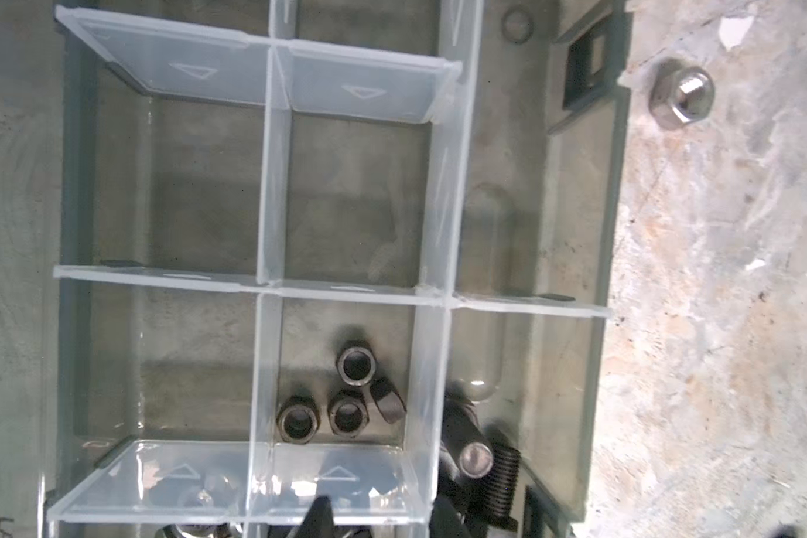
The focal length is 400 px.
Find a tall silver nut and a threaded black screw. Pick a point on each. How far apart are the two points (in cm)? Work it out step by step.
Tall silver nut: at (683, 95), depth ≈ 19.1 cm
Threaded black screw: at (499, 483), depth ≈ 18.3 cm
Difference across the image ≈ 19.4 cm
Depth difference = 19.1 - 18.3 = 0.8 cm
Straight-line distance = sqrt(difference across the image^2 + depth difference^2) = sqrt(19.4^2 + 0.8^2) = 19.4 cm
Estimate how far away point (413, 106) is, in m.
0.16
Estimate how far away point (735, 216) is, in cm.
20.6
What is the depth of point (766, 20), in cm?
20.1
